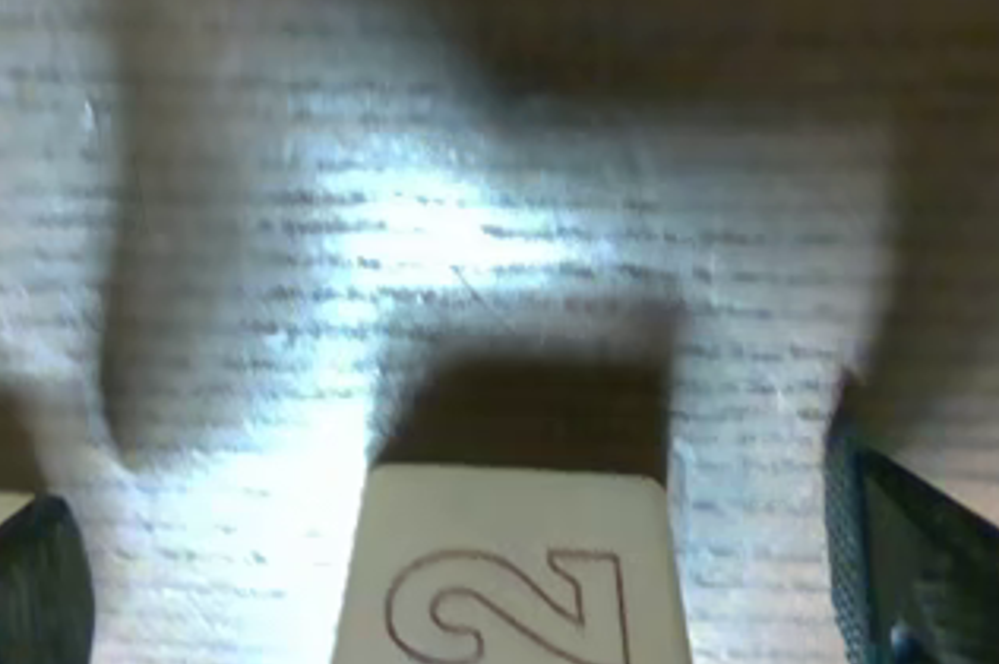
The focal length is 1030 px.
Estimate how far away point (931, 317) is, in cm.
8.9
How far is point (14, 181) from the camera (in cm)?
9.0
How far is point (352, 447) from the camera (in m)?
0.102
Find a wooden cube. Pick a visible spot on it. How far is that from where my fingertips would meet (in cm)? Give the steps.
Where the fingertips would meet: pixel (427, 568), depth ≈ 9.5 cm
Wooden cube: pixel (513, 652), depth ≈ 8.4 cm
Ahead = object depth − fingertip depth = 8.4 − 9.5 = -1.1 cm
Right of the fingertips ≈ 0.7 cm
Down from the fingertips ≈ 0.3 cm
Distance = √(ahead² + right² + down²) = √((-1.1)² + 0.7² + 0.3²) = 1.3 cm
